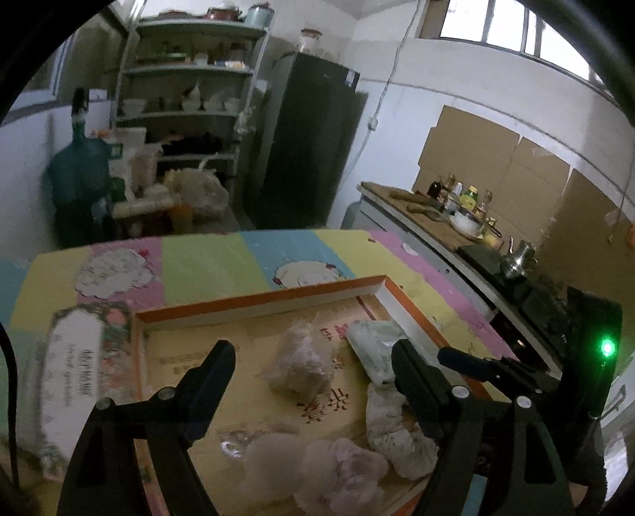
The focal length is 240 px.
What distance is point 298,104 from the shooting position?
1.412 meters

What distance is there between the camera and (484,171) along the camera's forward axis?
102.1 centimetres

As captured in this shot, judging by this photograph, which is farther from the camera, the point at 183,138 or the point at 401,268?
the point at 183,138

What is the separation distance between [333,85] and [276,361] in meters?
1.900

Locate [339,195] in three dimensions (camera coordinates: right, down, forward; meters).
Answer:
(0.222, -0.744, 2.142)

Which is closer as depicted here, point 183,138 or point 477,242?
point 477,242

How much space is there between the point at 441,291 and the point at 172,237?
458 millimetres

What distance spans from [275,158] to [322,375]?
5.801ft

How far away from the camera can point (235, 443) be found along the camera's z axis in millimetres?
125

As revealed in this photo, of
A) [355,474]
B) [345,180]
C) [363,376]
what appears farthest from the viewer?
[345,180]

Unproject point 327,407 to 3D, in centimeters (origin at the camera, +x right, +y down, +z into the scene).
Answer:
(1.0, 11.1, 18.5)

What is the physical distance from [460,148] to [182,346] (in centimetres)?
157.7

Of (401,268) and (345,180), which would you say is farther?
(345,180)

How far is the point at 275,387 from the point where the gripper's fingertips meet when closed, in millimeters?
81

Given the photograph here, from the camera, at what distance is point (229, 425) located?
0.499ft

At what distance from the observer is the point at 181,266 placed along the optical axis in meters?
0.280

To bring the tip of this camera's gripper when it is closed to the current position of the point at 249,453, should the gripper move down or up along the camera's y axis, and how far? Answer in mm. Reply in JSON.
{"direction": "down", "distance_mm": 72}

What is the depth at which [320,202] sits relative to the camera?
213.7cm

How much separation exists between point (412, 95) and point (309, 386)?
6.243 feet

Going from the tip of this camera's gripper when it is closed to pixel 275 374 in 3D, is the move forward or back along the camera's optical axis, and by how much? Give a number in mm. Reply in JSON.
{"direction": "forward", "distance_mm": 47}

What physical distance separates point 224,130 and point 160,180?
795 millimetres

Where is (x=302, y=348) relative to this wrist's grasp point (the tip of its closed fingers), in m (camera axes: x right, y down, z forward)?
(-0.010, 0.021, 0.053)

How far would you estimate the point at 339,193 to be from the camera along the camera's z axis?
2.165 m

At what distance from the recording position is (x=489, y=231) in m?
1.022

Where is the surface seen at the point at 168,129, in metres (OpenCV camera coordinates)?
(-1.129, -1.124, 1.357)

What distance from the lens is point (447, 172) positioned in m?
1.227

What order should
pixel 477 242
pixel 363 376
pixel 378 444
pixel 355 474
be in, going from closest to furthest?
pixel 355 474, pixel 378 444, pixel 363 376, pixel 477 242
